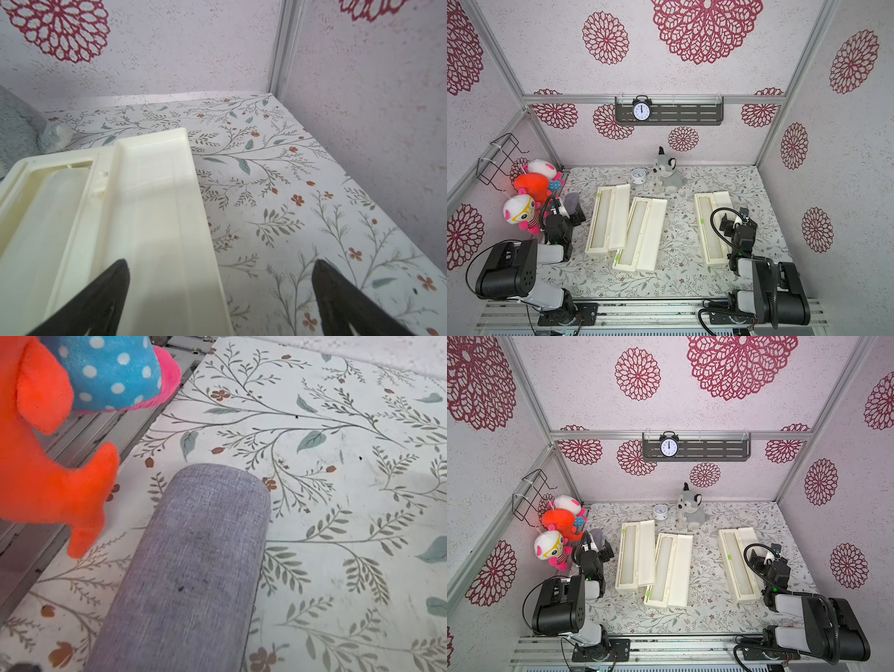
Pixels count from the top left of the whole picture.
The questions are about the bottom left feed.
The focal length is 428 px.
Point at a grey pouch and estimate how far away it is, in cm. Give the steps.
Location: (171, 626)
Endpoints: (109, 610), (243, 658)
Apparent span = sqrt((243 - 109)**2 + (658 - 610)**2) = 142 px
Actual span ~ 6.1 cm
Distance = focal length * actual span / apparent span = 428 * 6.1 / 142 = 18.4 cm
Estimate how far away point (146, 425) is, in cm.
34.0
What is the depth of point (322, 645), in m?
0.21
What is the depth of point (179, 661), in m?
0.17
